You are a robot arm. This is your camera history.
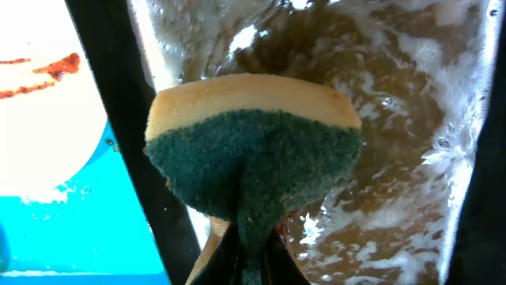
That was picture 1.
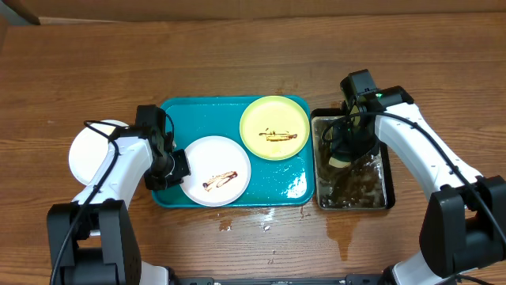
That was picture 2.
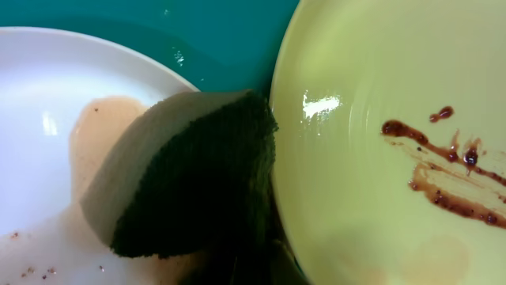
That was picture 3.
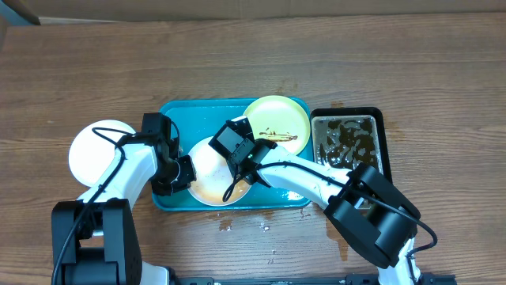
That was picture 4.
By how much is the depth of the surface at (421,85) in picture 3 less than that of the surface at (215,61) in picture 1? 2.5 centimetres.
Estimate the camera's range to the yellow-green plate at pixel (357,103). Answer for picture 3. Roughly 10.9 centimetres.
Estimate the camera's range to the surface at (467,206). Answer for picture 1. Roughly 15.4 centimetres.
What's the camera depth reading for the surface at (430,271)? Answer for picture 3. Roughly 10.7 centimetres.
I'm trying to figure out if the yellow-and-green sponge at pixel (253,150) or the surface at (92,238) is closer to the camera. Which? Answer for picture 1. The yellow-and-green sponge at pixel (253,150).
